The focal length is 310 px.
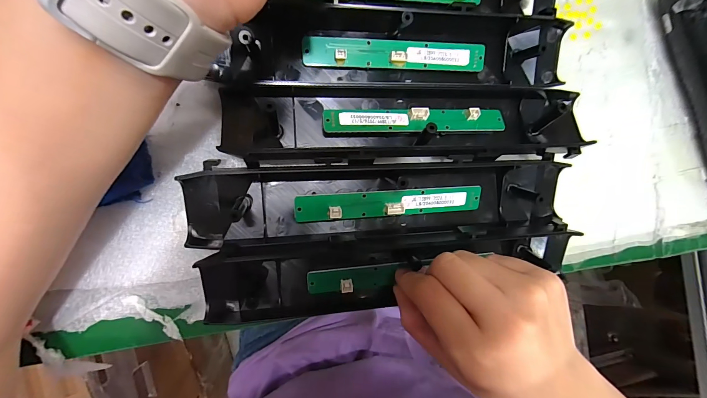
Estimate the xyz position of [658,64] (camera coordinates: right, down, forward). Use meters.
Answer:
(0.274, -0.121, 0.275)

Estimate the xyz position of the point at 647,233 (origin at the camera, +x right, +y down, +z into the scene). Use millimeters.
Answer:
(265, 31, 276)

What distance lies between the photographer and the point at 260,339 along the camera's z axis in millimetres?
396

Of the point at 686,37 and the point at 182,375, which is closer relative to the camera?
the point at 686,37

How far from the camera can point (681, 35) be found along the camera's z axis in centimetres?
26.0

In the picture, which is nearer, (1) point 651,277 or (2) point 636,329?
(1) point 651,277

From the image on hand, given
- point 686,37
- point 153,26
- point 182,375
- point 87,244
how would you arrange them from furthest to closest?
1. point 182,375
2. point 686,37
3. point 87,244
4. point 153,26

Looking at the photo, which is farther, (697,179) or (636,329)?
(636,329)

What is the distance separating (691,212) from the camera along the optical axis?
10.93 inches

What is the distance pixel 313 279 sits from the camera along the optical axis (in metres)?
0.214

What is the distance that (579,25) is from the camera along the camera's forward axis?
0.260m

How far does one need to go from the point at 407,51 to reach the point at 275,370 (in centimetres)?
32.5

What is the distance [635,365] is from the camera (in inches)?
42.17

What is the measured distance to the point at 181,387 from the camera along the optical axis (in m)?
0.615

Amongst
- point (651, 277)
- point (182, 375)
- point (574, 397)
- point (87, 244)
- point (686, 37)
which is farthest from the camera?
point (651, 277)

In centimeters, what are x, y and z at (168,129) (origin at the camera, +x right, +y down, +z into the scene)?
(-12.5, -4.7, 20.7)

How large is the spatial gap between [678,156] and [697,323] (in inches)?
9.53

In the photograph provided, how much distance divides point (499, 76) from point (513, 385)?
216 millimetres

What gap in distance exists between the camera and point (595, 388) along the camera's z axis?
0.178m

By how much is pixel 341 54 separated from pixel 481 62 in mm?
110

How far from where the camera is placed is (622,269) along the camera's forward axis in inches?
40.26

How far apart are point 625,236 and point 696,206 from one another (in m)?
0.077

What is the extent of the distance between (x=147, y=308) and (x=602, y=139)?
38.3 cm
